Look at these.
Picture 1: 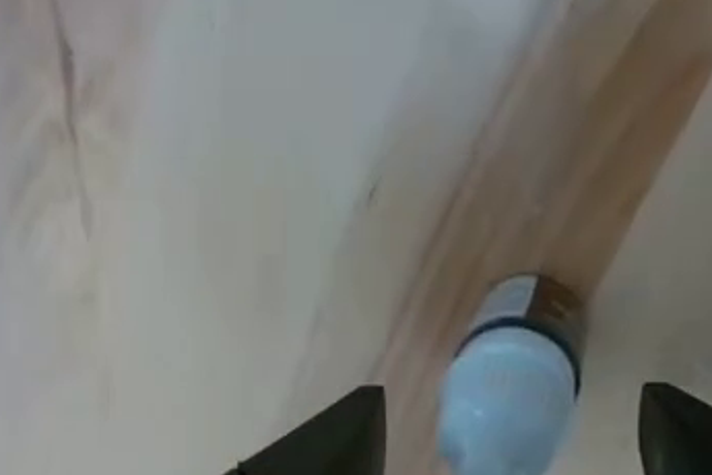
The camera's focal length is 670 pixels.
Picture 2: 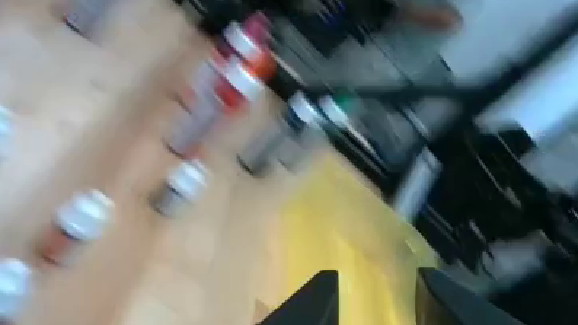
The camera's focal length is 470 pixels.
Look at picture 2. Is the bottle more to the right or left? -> left
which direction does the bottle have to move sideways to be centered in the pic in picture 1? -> left
